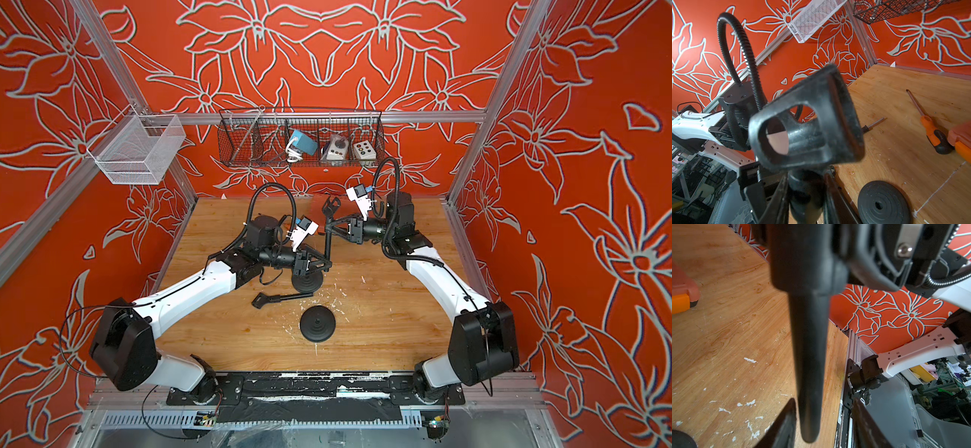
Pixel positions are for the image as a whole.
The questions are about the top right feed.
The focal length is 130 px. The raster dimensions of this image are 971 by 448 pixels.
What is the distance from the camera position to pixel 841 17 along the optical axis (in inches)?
26.37

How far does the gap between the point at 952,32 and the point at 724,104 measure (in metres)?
0.618

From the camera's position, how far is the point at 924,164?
343 mm

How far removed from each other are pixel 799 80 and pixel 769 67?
176 mm

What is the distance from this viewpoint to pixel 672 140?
0.301 meters

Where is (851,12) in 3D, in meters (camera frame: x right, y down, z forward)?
(0.150, -0.480, 0.659)

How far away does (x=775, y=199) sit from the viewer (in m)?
0.068

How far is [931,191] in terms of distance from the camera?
306mm

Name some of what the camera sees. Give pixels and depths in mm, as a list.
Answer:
- orange-handled screwdriver (931, 129): 359 mm
- wooden table (893, 93): 549 mm
- blurred black microphone clip (806, 124): 61 mm

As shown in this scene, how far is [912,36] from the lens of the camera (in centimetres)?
51.6

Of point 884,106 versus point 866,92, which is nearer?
point 884,106

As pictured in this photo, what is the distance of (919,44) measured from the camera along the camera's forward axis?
0.514m

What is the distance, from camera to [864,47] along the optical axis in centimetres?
75.6

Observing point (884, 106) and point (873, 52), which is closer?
point (884, 106)

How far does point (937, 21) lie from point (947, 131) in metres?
0.311

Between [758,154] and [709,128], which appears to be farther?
[709,128]

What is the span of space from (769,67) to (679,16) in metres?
0.398

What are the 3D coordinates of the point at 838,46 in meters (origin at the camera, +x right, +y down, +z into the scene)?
(0.095, -0.349, 0.723)
